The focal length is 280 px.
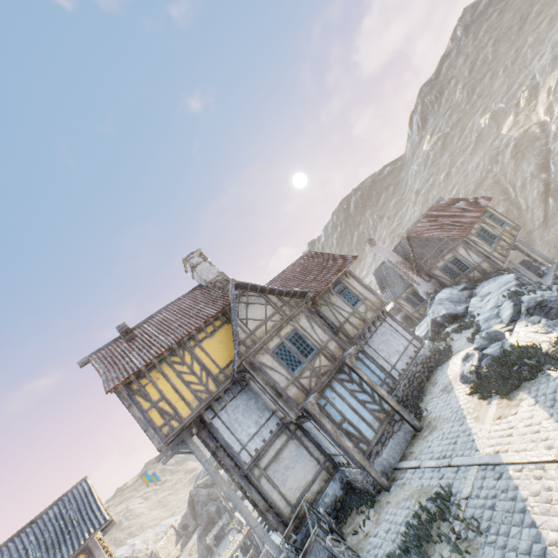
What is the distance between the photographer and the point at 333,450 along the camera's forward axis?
11734 millimetres

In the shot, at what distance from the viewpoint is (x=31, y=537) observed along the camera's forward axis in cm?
1428

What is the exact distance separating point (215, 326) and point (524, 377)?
12041mm

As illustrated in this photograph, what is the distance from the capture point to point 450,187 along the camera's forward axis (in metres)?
64.0

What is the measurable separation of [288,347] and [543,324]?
30.0ft

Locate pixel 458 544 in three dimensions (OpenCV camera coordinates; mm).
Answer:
(4039, 5984, 6289)

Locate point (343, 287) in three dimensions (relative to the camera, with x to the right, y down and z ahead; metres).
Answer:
(3.68, 0.48, 16.03)

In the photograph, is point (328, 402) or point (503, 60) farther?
point (503, 60)

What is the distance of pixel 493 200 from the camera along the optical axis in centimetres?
4591

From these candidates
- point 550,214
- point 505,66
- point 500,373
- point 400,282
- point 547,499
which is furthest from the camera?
point 505,66

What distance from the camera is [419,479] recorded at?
29.7ft

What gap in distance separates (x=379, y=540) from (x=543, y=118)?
6262cm

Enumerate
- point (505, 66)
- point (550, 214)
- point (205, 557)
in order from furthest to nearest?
point (505, 66) > point (205, 557) > point (550, 214)

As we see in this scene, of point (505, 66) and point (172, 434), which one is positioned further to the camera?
point (505, 66)

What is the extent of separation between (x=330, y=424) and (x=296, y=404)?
1.43 meters

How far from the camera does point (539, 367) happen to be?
817 centimetres

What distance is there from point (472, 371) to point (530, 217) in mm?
39488

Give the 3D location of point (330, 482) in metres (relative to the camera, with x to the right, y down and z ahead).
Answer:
(2.22, 8.69, 11.91)

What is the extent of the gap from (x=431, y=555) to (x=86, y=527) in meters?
16.6

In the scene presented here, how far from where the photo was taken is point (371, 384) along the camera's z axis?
11828 mm

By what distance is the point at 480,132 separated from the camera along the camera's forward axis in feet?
207

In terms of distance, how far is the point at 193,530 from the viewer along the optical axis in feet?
143

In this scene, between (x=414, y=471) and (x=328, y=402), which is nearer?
(x=414, y=471)
